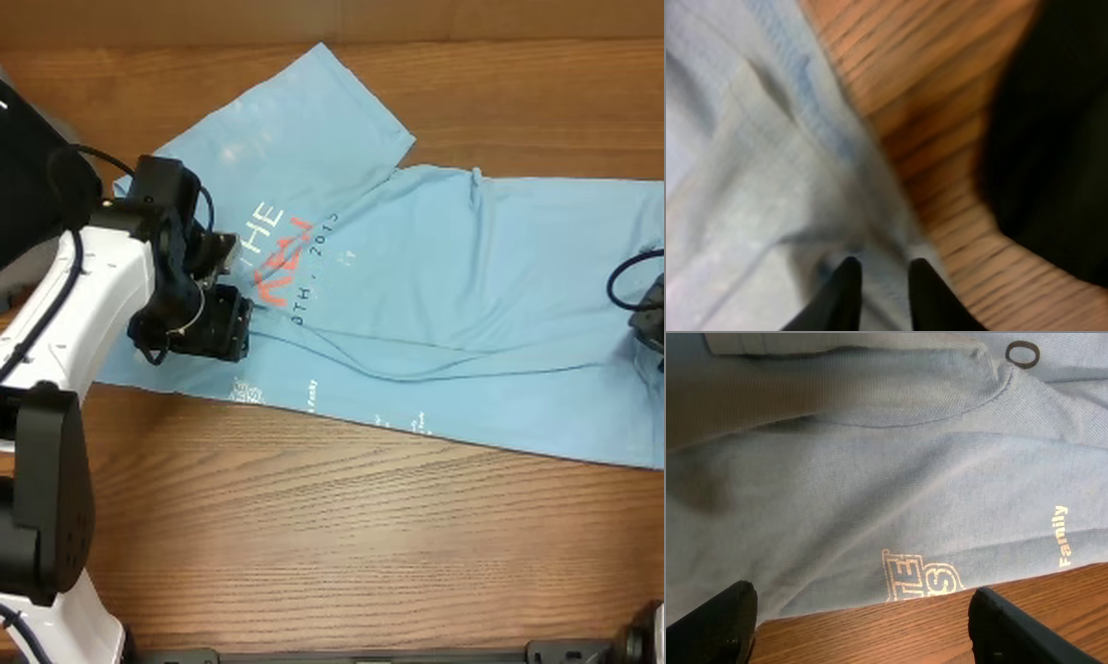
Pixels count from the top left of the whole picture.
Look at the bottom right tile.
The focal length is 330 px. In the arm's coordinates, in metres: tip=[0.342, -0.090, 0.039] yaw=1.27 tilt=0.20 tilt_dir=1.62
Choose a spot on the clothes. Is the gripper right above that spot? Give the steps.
Clothes: at (843, 483)
Going straight down, the gripper lands at: (842, 521)
Offset right in the picture ≈ 0.001 m
Offset up in the picture ≈ 0.018 m
Picture right, in the arm's axes = (cos(yaw), sin(yaw)) = (cos(1.27), sin(1.27)) = (0.296, 0.955)
Picture up, in the arm's axes = (-sin(yaw), cos(yaw)) = (-0.955, 0.296)
Move = offset right × picture right + offset up × picture up = 0.001 × (0.296, 0.955) + 0.018 × (-0.955, 0.296) = (-0.017, 0.006) m
Goal = tip + move = (0.342, -0.090) + (-0.017, 0.006) = (0.325, -0.084) m
Distance to move = √((-0.017)² + 0.006²) = 0.018 m
Lined up (within 0.02 m)? 0.018 < 0.02, so yes
